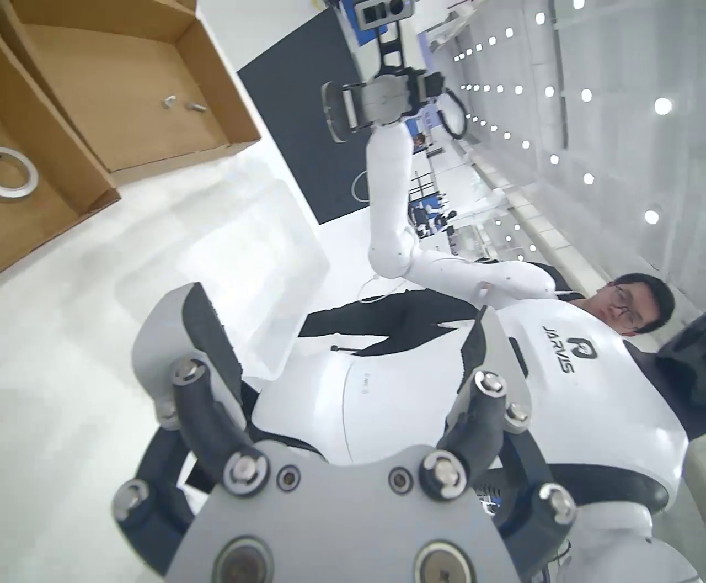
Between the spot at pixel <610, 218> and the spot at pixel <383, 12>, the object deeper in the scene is the spot at pixel <610, 218>.
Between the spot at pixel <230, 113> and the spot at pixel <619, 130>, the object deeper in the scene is the spot at pixel <619, 130>.
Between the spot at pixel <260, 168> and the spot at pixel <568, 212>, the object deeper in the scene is the spot at pixel <568, 212>.
